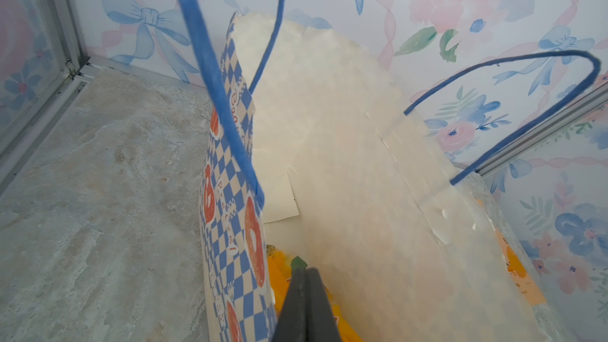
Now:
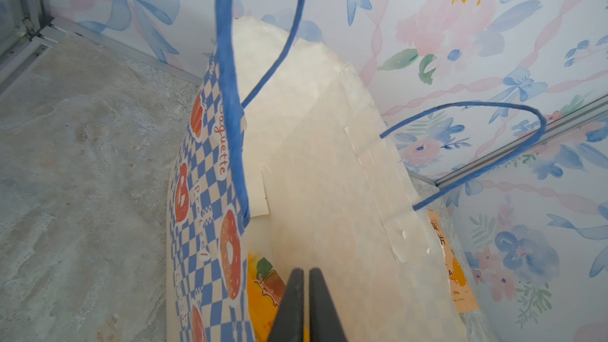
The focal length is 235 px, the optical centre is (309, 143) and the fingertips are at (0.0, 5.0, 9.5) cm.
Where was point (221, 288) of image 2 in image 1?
[251, 279]
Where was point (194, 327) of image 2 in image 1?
[230, 323]
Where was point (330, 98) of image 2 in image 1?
[347, 85]
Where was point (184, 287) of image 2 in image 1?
[218, 286]
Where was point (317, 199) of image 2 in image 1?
[346, 191]
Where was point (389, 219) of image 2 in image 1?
[424, 199]
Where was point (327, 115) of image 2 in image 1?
[346, 103]
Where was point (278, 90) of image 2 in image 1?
[293, 85]
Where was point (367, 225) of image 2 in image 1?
[401, 210]
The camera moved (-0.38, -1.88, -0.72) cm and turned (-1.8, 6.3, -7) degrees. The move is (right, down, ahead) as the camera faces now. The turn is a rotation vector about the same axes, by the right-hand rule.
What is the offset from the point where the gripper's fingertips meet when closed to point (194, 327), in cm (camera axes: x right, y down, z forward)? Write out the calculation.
Same point in image 1: (230, 323)
Lens distortion: small
Without the rotation = (230, 323) rotated by (1.8, -6.3, 7) degrees = (180, 307)
Shift in y = 307 − 327 = -20 px
Pixels from centre = 307 − 143 = 164 px
Depth = (focal length × move down − pixels from centre × move ahead) / shift = (235 × (-1.88) − 164 × (-0.72)) / (-20) = (-441.8 − (-118.08)) / (-20) = -323.72 / (-20) = 16.2 cm
Right of the camera ≈ -8.0 cm
Down from the camera ≈ 11.9 cm
From the fingertips = (right, down, depth) − fingertips = (-8.0, 11.9, 16.2) − (0.0, 5.0, 9.5) = (-8.0, 6.9, 6.7) cm
Would the fingertips close on that exact spot? no
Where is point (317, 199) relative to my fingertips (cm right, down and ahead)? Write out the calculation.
Same point in image 1: (346, 191)
Lens distortion: small, but non-square pixels can throw off triangulation
Depth ≈ 32.9 cm
Right of the camera ≈ 1.1 cm
Down from the camera ≈ 7.4 cm
From the fingertips = (right, down, depth) − fingertips = (1.1, 7.4, 32.9) − (0.0, 5.0, 9.5) = (1.1, 2.4, 23.4) cm
Would the fingertips close on that exact spot? no
